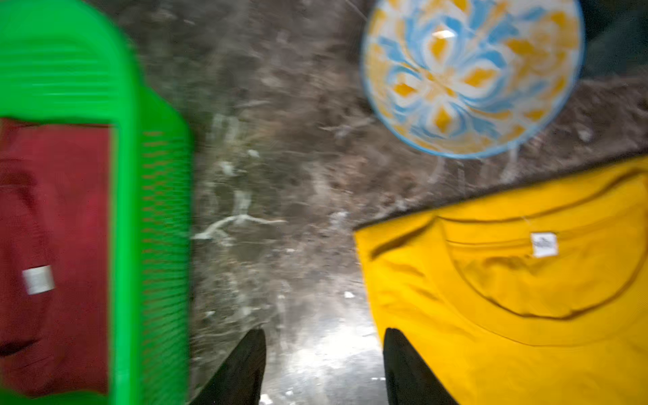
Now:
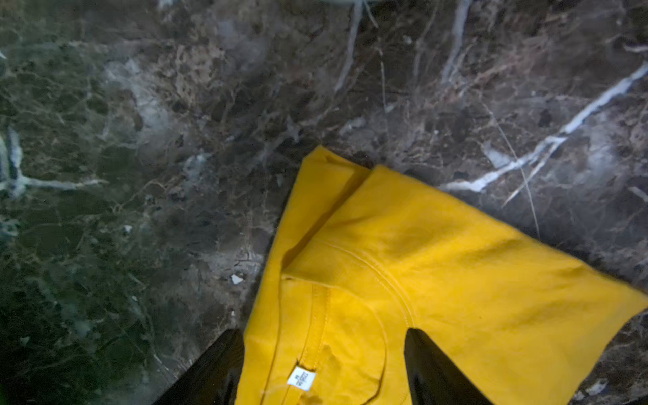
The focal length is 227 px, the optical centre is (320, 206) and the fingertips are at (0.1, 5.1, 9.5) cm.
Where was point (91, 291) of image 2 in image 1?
[257, 287]
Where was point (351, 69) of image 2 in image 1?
[441, 171]
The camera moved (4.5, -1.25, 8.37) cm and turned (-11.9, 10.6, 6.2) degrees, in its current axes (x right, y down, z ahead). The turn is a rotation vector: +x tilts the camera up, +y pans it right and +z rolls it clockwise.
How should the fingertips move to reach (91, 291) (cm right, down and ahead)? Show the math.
Same point in image 1: (257, 287)
Lens distortion: small
With the camera's turn undone = (257, 287) rotated by (11.9, -10.6, -6.2) degrees = (221, 249)
Shift in x = 221 − 91 = 130 px
Pixels from centre = 221 − 320 = -99 px
Depth = (focal length × move right − pixels from centre × move ahead) ÷ shift = (227 × 4.5 − (-99) × 8.37) ÷ 130 = (1021.5 − (-828.63)) ÷ 130 = 1850.13 ÷ 130 = 14.2 cm
Right of the camera ≈ -14.3 cm
Down from the camera ≈ 4.9 cm
From the fingertips = (right, down, depth) − fingertips = (-14.3, 4.9, 14.2) − (0.1, 5.1, 9.5) = (-14.4, -0.2, 4.7) cm
Would the fingertips close on that exact spot? no
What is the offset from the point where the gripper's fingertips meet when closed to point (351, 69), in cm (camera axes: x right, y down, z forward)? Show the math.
Same point in image 1: (441, 171)
Lens distortion: small, but non-square pixels can throw off triangulation
Depth by eye ≈ 11.6 cm
Right of the camera ≈ 1.6 cm
Down from the camera ≈ -6.6 cm
From the fingertips = (right, down, depth) − fingertips = (1.6, -6.6, 11.6) − (0.1, 5.1, 9.5) = (1.5, -11.7, 2.1) cm
Would the fingertips close on that exact spot? no
